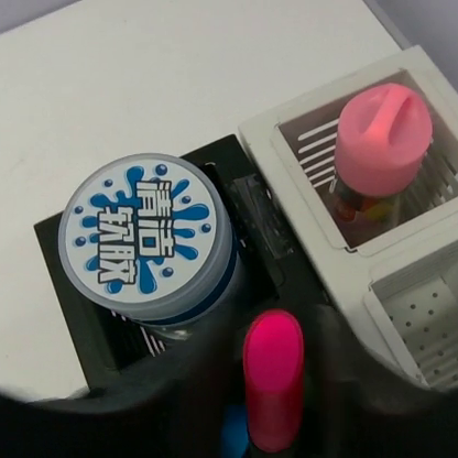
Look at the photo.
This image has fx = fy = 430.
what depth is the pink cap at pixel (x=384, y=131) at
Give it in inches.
About 7.0in.
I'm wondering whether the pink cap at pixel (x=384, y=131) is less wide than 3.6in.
Yes.
